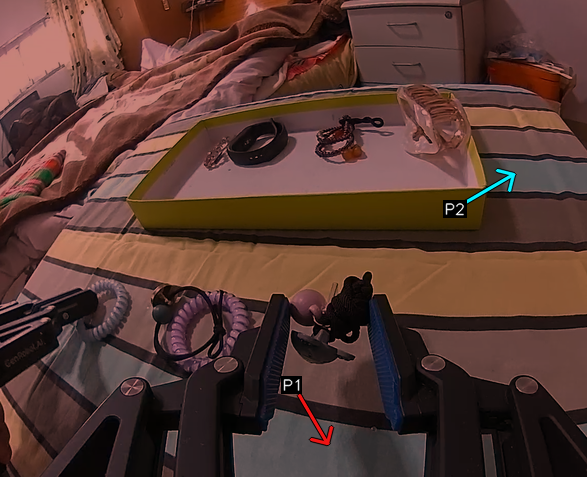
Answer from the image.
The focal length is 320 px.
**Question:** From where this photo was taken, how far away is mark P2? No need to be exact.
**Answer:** 19 centimeters

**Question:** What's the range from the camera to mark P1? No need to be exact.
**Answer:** 12 centimeters

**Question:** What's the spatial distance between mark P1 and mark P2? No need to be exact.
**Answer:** 22 centimeters

